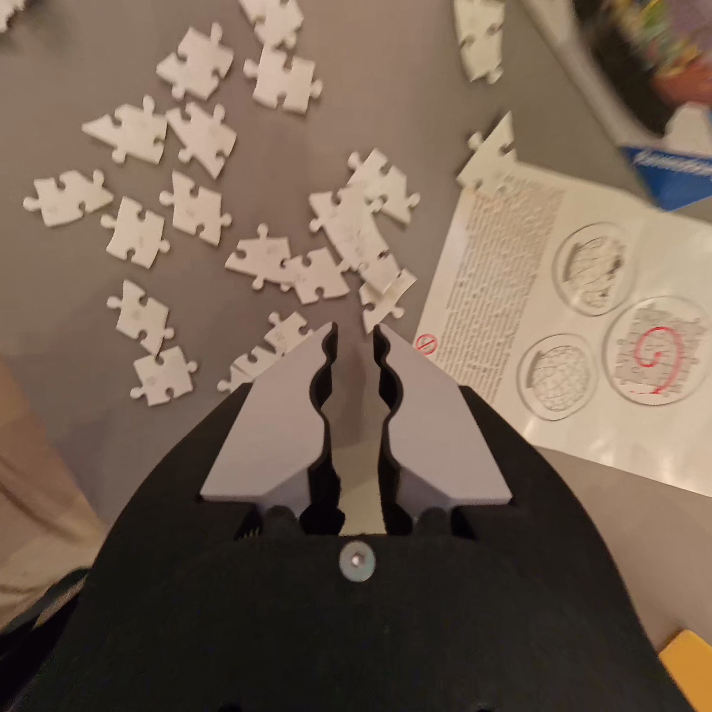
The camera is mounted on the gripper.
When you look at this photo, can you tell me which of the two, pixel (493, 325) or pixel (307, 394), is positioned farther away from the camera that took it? pixel (493, 325)
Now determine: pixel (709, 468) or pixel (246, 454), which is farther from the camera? pixel (709, 468)
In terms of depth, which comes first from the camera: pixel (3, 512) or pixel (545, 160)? pixel (545, 160)
